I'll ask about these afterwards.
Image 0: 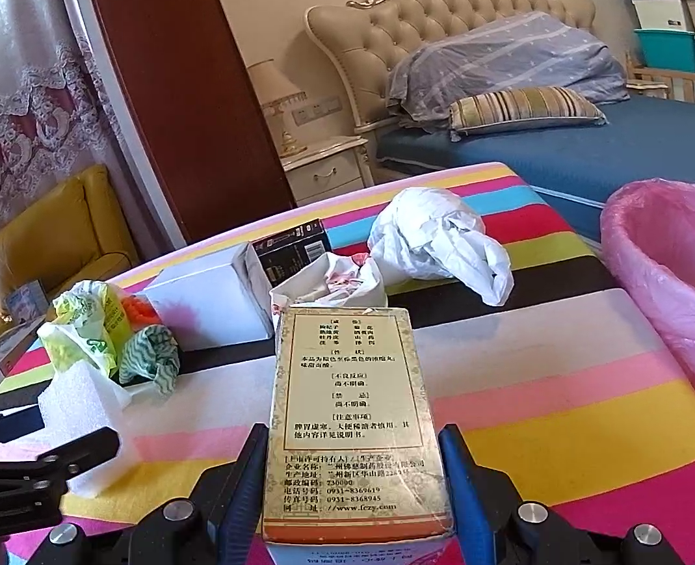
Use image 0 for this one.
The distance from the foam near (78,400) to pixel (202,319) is 11 centimetres.
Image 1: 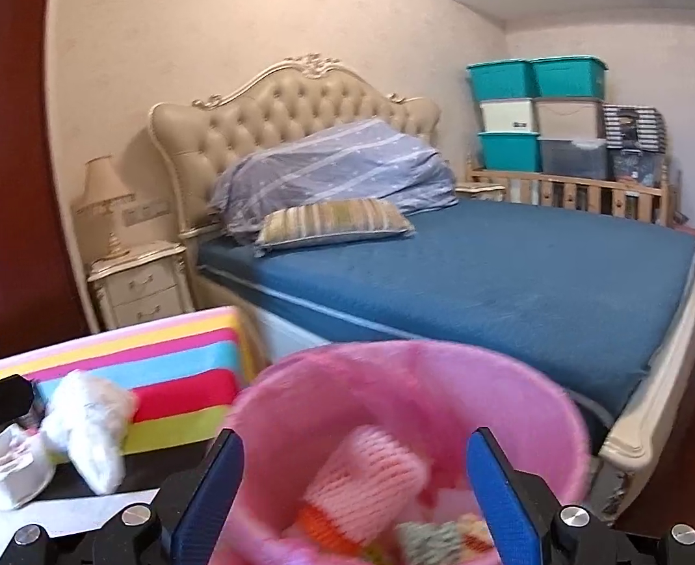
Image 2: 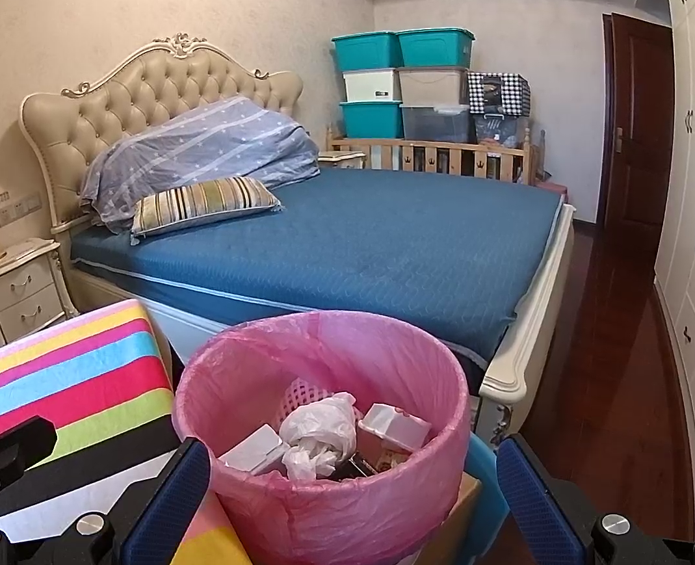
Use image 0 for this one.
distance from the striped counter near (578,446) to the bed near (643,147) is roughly 109 centimetres
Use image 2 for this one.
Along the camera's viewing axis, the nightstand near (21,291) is 130 centimetres out.
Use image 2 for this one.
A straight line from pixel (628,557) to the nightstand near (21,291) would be 192 centimetres long.
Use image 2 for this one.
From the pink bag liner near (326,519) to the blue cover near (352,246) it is 89 centimetres.
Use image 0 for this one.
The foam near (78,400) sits 21 centimetres from the camera.
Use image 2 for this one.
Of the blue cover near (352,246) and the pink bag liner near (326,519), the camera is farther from the blue cover.
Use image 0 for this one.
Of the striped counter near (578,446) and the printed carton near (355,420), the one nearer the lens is the printed carton.
